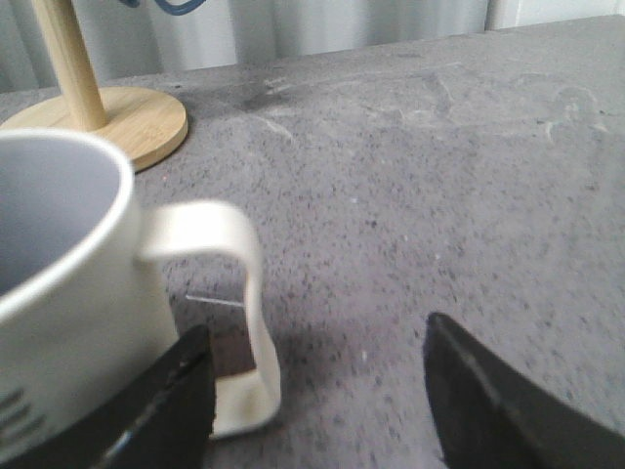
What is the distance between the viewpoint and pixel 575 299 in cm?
19.7

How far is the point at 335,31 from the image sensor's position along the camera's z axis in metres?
0.483

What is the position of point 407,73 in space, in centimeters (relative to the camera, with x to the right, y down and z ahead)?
(8.2, -13.6, 43.4)

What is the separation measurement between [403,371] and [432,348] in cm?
6.8

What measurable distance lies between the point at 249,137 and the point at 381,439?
0.795 feet

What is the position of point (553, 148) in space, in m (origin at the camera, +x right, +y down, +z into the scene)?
(0.148, -0.048, 0.302)

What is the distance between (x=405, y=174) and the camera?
28.9cm

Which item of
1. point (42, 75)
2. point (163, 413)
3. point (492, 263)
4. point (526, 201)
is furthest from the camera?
point (42, 75)

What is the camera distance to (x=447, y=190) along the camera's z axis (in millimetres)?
272

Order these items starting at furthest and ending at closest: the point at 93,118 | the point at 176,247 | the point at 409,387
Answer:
the point at 93,118 → the point at 409,387 → the point at 176,247

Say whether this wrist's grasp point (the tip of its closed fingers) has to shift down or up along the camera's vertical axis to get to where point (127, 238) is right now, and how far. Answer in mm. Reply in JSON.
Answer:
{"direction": "up", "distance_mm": 29}

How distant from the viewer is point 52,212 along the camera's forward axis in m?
0.144

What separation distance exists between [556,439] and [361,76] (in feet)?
1.326

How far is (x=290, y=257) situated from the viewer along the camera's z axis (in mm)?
233

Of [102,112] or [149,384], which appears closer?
[149,384]

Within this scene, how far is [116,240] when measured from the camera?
4.05 inches

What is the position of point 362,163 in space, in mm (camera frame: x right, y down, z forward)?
(29, -39, 305)

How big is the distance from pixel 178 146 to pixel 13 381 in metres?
0.268

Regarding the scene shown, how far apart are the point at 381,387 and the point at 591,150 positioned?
0.218 metres

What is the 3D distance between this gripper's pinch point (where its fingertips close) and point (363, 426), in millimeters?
56

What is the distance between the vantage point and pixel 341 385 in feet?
0.563

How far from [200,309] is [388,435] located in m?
0.095

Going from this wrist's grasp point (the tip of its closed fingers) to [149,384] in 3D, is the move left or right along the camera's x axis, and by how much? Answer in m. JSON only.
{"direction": "left", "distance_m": 0.031}

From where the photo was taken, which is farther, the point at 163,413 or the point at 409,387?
the point at 409,387

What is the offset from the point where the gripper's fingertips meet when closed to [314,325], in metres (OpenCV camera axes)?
(-0.001, 0.010, 0.079)

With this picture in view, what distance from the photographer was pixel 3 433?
9.3cm
